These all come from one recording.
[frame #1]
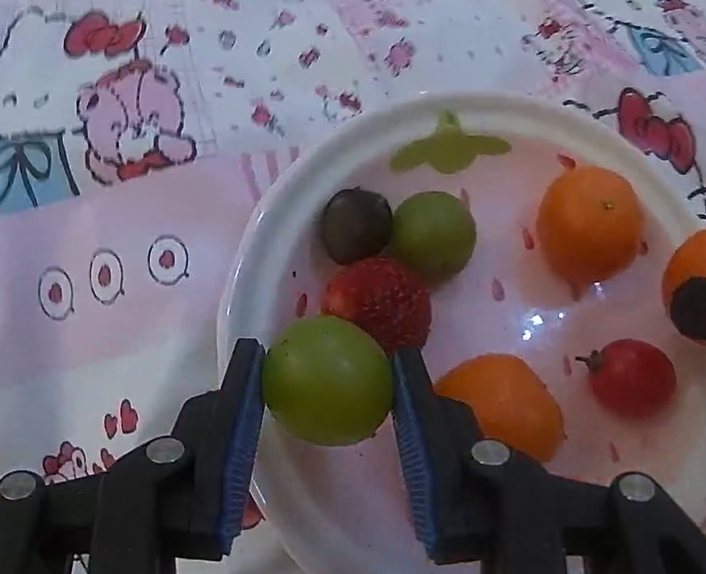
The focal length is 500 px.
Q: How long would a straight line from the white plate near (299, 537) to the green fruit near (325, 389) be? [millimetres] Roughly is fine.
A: About 52 millimeters.
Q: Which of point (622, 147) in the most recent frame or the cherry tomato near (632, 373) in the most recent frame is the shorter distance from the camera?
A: The cherry tomato near (632, 373) in the most recent frame.
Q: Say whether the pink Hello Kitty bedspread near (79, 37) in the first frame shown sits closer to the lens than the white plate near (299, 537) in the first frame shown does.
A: No.
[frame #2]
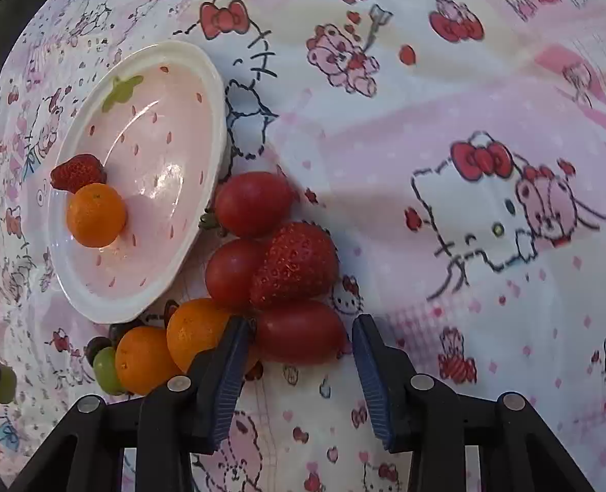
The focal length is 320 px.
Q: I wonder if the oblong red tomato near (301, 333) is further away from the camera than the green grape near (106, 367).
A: No.
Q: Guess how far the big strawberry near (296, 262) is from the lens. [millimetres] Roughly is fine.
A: About 118 millimeters.
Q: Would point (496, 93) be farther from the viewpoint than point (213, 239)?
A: No.
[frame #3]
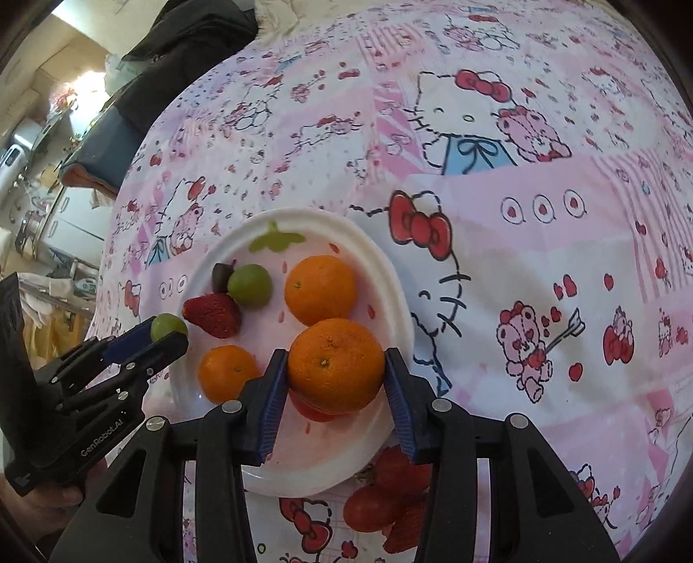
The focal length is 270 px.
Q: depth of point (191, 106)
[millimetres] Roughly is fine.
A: About 353 millimeters.
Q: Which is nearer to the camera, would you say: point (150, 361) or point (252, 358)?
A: Point (150, 361).
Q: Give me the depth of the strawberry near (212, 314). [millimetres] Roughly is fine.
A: About 182 millimeters.
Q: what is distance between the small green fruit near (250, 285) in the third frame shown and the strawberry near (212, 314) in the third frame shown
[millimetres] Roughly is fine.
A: About 37 millimeters.
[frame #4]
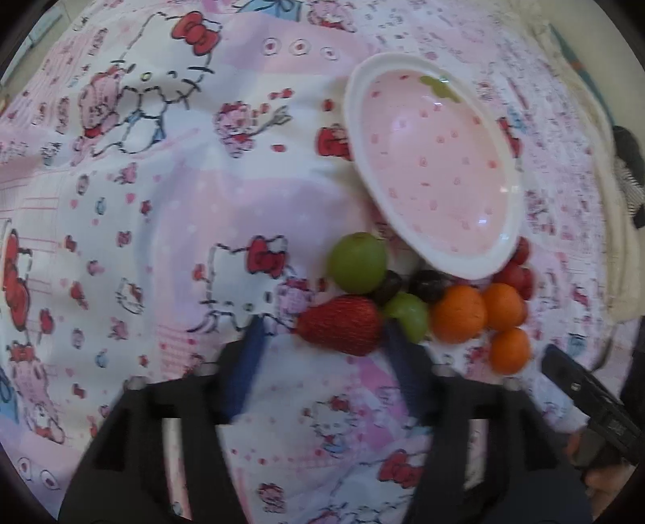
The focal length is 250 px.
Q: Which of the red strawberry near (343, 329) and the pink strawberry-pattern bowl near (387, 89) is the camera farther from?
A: The pink strawberry-pattern bowl.
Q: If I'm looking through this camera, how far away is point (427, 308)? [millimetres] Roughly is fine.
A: About 148 millimeters.
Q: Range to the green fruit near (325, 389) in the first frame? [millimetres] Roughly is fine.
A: About 110 millimeters.
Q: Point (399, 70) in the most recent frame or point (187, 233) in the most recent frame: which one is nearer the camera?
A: Point (187, 233) in the most recent frame.
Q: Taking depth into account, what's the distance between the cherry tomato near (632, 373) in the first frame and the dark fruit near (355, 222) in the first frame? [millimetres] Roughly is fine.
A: About 112 millimeters.
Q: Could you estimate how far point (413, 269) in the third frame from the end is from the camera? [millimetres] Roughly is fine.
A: About 113 millimeters.
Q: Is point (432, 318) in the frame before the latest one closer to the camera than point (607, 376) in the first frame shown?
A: Yes.
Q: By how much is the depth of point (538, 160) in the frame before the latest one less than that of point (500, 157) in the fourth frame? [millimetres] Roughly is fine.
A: 78 millimeters.
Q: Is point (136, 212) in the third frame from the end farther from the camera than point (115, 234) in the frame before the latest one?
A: No.
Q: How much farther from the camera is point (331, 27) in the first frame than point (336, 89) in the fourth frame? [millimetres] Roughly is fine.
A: 58 millimeters.
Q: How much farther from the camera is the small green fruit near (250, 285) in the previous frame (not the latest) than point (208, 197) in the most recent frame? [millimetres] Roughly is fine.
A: 76 millimeters.
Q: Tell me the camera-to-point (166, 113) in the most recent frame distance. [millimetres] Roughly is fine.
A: About 113 millimeters.
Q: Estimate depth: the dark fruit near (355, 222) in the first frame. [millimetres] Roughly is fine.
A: About 163 millimeters.
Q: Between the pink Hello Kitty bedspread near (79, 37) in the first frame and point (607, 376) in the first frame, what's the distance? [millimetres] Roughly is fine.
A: About 269 millimeters.
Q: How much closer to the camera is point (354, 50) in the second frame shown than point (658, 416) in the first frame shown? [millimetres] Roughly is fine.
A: 33 millimeters.
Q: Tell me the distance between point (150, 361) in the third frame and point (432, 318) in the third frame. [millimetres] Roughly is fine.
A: About 172 millimeters.
